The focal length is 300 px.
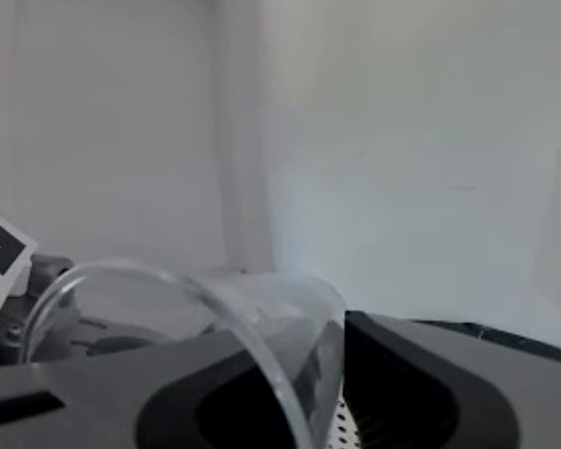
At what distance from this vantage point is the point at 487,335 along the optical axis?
51.3cm

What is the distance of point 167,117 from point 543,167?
60.02 inches

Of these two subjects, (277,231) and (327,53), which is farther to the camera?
(277,231)

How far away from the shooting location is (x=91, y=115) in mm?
1269

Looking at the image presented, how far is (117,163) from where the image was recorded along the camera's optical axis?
1.38 metres

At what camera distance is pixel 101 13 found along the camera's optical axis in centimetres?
115.8

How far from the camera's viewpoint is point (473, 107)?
45.2 cm

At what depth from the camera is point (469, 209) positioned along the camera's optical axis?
51.5 cm

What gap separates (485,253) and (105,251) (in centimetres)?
154.8

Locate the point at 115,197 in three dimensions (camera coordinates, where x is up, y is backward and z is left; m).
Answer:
(0.107, -1.405, 0.789)

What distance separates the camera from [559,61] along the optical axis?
0.30 meters

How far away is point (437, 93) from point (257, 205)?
2.957 feet

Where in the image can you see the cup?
(227, 337)

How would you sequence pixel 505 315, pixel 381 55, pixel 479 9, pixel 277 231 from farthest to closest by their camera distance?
pixel 277 231
pixel 381 55
pixel 505 315
pixel 479 9

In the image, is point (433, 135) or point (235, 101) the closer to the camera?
point (433, 135)

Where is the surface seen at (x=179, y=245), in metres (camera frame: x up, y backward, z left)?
(-0.116, -1.605, 0.526)

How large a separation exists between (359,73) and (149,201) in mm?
1204

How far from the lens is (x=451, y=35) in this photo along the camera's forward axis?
0.44 meters
